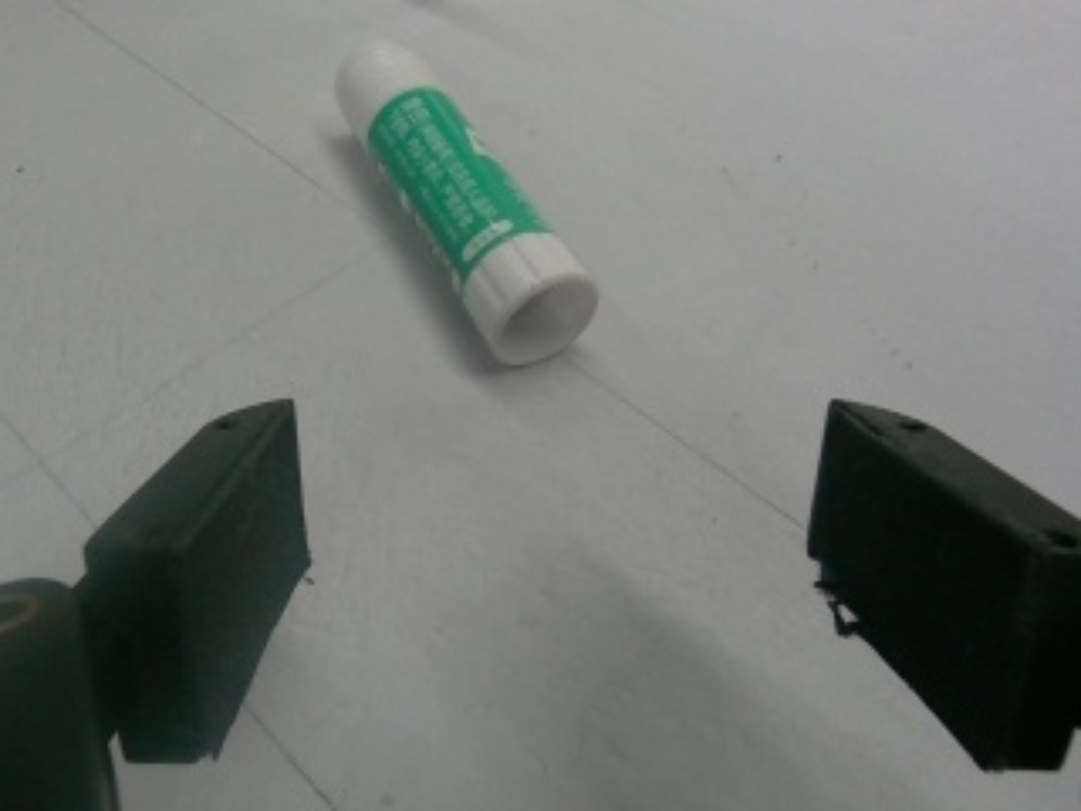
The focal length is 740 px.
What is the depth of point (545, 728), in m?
0.122
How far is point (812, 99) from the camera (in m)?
0.236
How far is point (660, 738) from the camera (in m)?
0.122
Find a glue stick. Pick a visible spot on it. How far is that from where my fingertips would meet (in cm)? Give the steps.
Where the fingertips would meet: at (550, 447), depth: about 11.2 cm
Glue stick: at (525, 288), depth: about 14.5 cm
Forward = object depth - fingertip depth = 14.5 - 11.2 = 3.3 cm
Right of the fingertips: about -0.2 cm
Down from the fingertips: about -2.9 cm
Distance = sqrt(forward^2 + right^2 + down^2) = sqrt(3.3^2 + (-0.2)^2 + (-2.9)^2) = 4.4 cm
